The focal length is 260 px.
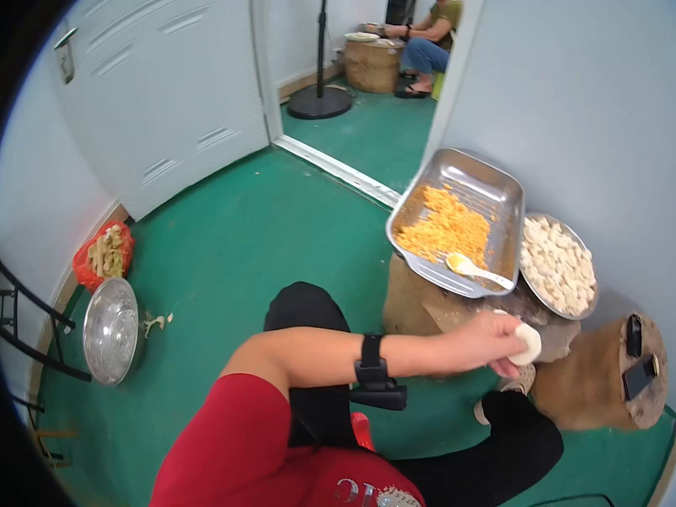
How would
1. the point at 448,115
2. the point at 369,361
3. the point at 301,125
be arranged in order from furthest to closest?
the point at 301,125 → the point at 448,115 → the point at 369,361

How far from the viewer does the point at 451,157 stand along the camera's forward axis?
568 mm

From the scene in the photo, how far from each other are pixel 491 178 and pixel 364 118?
1.180 metres

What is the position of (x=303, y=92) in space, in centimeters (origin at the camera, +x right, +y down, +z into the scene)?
(-28.5, -111.0, 154.4)

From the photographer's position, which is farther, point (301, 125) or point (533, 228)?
point (301, 125)

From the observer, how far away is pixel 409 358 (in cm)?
24.7

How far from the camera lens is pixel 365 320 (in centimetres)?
81.5

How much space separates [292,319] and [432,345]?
200 millimetres

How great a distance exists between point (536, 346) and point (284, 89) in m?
1.916

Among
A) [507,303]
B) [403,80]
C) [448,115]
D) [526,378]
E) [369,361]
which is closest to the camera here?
[369,361]

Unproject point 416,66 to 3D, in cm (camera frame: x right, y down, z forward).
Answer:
(51.2, -139.4, 149.2)

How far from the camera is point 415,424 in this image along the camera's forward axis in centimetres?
66.3

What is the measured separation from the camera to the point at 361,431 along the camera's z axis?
0.565m

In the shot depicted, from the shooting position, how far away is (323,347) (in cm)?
27.6

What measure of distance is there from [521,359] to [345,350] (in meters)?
0.208

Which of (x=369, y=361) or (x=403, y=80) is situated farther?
(x=403, y=80)

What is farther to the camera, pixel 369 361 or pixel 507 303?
pixel 507 303

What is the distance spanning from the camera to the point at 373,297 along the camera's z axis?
847 millimetres

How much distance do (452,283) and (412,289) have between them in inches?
3.42

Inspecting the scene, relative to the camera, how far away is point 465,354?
23.4cm

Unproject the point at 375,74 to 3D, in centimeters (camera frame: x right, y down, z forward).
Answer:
(21.6, -132.2, 157.5)

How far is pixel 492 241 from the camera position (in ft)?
1.582

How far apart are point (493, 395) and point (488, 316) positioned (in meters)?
0.479
